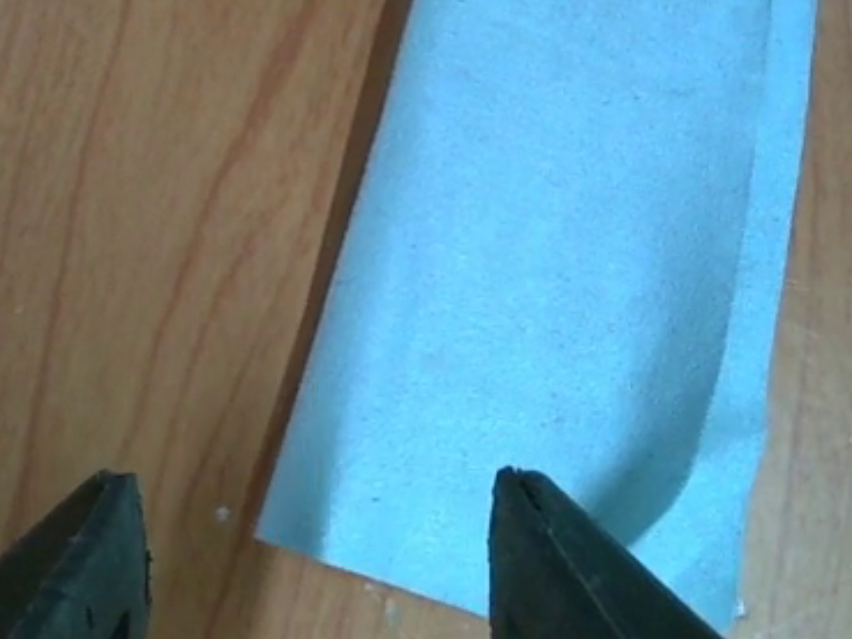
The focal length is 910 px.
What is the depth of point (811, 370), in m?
0.143
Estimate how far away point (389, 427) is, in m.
0.130
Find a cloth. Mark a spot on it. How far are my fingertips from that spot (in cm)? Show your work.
Where the fingertips would meet: at (316, 529), depth ≈ 9.5 cm
Cloth: at (589, 197), depth ≈ 14.3 cm
Ahead = object depth - fingertip depth = 14.3 - 9.5 = 4.8 cm
Right of the fingertips ≈ 4.4 cm
Down from the fingertips ≈ -3.5 cm
Straight-line distance = √(ahead² + right² + down²) = √(4.8² + 4.4² + (-3.5)²) = 7.4 cm
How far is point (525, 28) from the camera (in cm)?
14.8
